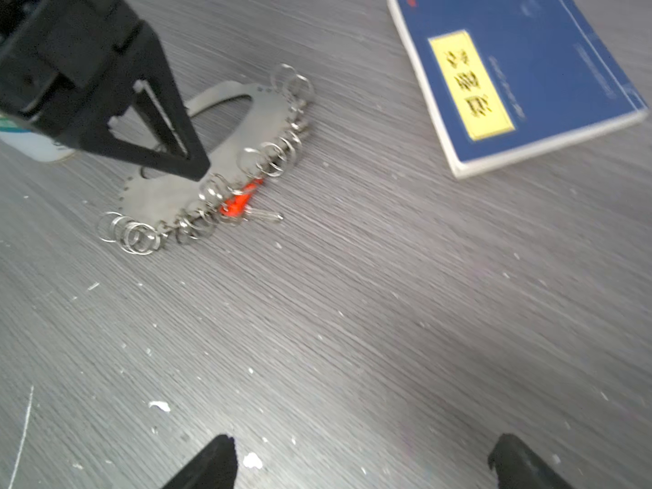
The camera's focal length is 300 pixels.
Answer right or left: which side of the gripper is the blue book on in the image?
Right.
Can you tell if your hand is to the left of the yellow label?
Yes.
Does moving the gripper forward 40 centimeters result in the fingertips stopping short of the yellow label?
No.
